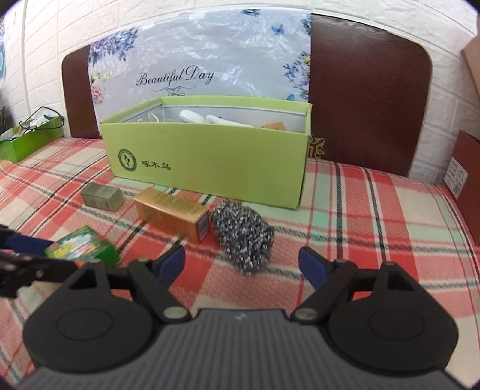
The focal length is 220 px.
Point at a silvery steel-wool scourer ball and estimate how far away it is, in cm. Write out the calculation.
Position in the image: (240, 230)
Edges: (215, 208), (268, 262)
Apparent size = sqrt((268 - 215)^2 + (262 - 208)^2) = 76 px
Real size: about 6.7 cm
Depth = focal length * real size / apparent size = 220 * 6.7 / 76 = 19.4 cm
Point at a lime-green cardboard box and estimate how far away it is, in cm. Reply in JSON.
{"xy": [250, 164], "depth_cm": 22.7}
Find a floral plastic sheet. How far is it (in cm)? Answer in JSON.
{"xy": [220, 52], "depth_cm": 31.0}
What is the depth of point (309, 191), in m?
0.276
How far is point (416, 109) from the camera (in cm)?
26.0
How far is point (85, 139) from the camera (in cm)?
47.7
